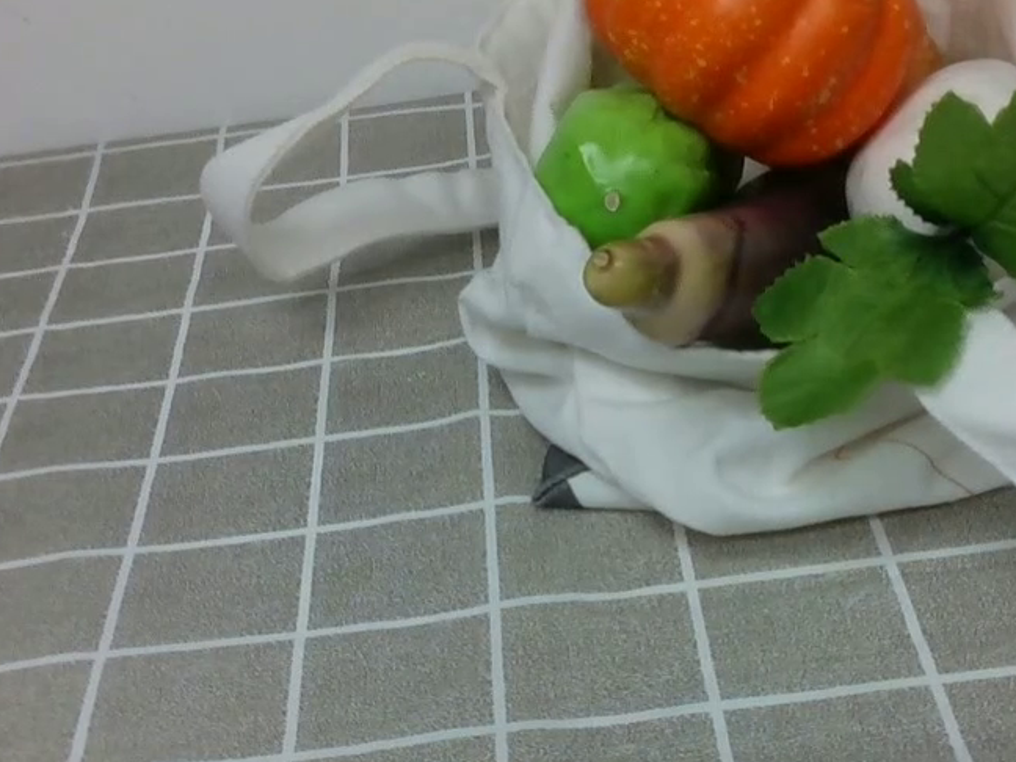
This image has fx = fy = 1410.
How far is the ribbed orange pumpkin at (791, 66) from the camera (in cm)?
33.4
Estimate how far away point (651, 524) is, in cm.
33.8
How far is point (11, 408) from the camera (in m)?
0.401
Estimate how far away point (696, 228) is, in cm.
30.0
